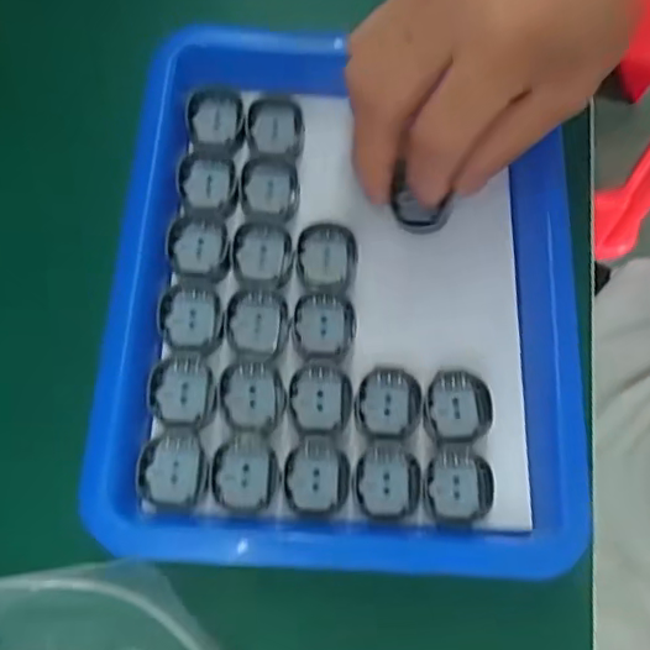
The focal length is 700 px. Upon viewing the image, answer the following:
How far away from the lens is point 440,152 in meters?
0.247

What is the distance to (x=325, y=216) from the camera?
0.292m

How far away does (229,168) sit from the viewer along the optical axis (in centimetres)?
29.3

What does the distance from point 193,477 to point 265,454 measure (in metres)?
0.027

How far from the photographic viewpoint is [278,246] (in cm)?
28.4

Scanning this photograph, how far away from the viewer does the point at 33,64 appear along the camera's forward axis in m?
0.483

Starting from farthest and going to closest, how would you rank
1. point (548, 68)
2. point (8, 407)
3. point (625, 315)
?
point (8, 407) → point (625, 315) → point (548, 68)

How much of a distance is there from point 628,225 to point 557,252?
0.839m

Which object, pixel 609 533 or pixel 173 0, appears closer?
pixel 609 533

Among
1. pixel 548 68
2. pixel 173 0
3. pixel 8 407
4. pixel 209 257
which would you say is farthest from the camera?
pixel 8 407

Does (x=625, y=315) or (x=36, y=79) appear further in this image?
(x=36, y=79)

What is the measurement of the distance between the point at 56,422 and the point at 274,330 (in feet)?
1.223

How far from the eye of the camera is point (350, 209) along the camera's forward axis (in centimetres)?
29.4

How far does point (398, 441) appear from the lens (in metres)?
0.261

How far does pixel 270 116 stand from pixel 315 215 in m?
0.050

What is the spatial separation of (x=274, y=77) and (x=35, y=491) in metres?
0.402

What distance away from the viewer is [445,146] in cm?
24.5

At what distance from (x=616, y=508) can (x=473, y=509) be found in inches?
5.39

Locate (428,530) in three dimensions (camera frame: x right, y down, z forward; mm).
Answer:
(37, 74, 251)

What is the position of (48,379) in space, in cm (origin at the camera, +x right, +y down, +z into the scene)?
(-22.8, 4.5, 57.6)

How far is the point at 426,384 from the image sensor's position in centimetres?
26.9

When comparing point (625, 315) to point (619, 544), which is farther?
point (625, 315)

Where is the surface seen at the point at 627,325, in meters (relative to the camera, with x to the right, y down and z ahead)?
(0.172, 0.000, 0.396)
